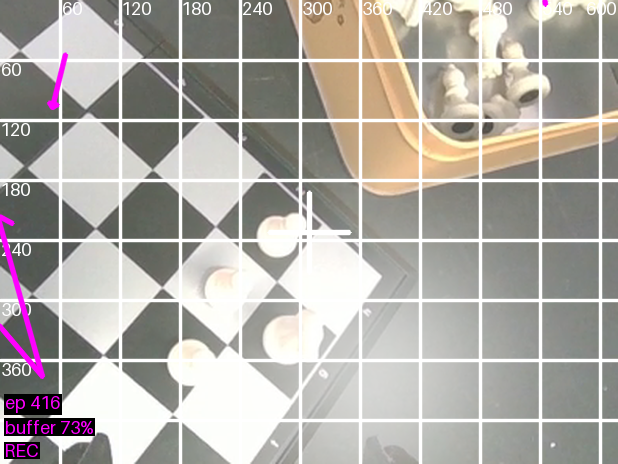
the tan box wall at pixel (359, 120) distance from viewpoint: 0.262 meters
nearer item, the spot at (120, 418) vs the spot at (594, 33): the spot at (120, 418)
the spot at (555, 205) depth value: 0.327 meters
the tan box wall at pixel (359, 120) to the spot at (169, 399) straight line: 0.136 meters
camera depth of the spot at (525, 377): 0.292 meters
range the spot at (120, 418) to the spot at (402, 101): 0.152 meters
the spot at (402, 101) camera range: 0.236 meters
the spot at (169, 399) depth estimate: 0.206 meters
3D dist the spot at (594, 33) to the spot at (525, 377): 0.199 meters
